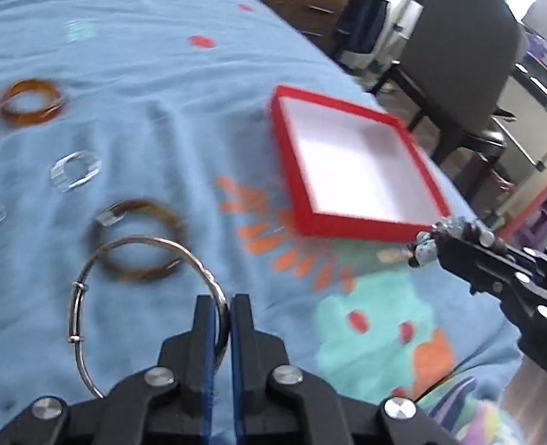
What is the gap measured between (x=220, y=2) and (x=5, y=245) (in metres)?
0.747

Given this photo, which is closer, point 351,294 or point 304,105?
point 351,294

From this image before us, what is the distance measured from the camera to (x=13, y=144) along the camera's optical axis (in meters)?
0.273

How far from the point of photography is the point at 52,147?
0.952 ft

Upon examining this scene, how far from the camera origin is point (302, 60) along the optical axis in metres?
0.626

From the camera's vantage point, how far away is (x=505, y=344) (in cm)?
36.4

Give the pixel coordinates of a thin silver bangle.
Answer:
[87, 303]

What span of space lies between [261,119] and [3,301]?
1.172 ft

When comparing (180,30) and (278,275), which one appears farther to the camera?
(180,30)

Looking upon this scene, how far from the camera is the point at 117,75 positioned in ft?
1.306

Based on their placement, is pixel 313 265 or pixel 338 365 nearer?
pixel 338 365

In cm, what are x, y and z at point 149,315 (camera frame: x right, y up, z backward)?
(-8.8, -6.8, -24.6)

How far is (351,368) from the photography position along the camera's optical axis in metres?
0.280

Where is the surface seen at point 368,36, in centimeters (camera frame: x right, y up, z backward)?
(52.4, 95.9, -168.7)

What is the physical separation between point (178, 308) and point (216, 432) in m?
0.096

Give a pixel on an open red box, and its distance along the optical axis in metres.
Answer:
(353, 167), 0.459 metres

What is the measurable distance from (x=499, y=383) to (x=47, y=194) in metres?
0.486

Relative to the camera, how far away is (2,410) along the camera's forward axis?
16.0cm

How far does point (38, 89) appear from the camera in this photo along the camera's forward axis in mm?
329

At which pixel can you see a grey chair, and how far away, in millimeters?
[465, 48], 912 millimeters
